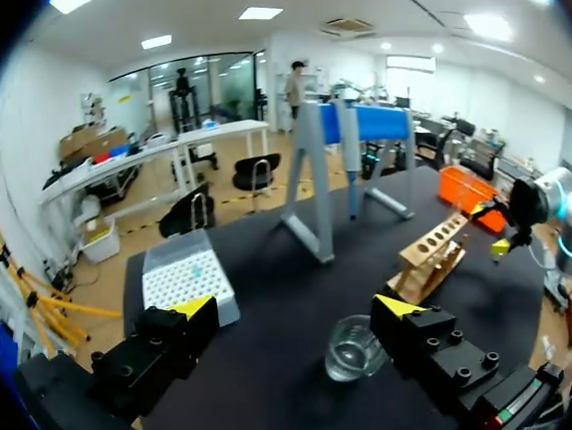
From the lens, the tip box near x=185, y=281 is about 266 millimetres away.
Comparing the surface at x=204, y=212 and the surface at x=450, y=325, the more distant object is the surface at x=204, y=212.
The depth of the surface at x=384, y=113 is 359 millimetres.
